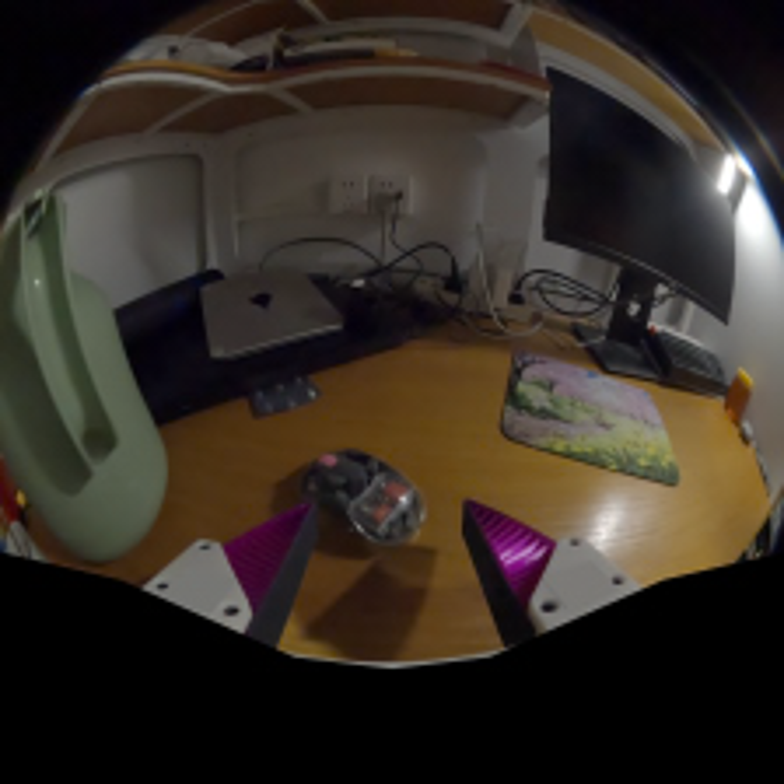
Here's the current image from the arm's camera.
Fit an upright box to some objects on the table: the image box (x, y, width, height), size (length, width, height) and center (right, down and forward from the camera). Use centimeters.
1. black computer mouse: [304, 448, 120, 98]; [8.9, 5.1, 2.7]; [-1.9, 7.9, 21.6] cm

